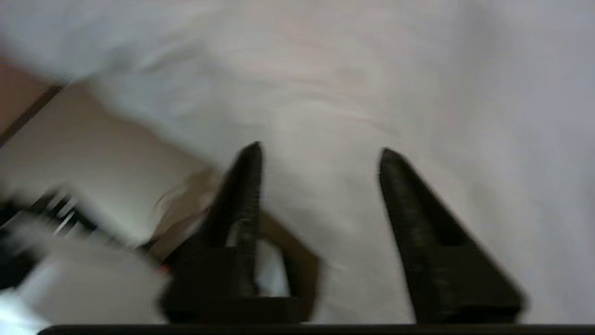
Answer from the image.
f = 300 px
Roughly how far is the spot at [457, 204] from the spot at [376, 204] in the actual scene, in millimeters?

Just about 72 millimeters.

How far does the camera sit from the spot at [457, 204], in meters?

The spot at [457, 204] sits about 0.273 meters away.

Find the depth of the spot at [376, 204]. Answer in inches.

It's roughly 11.6 inches from the lens.

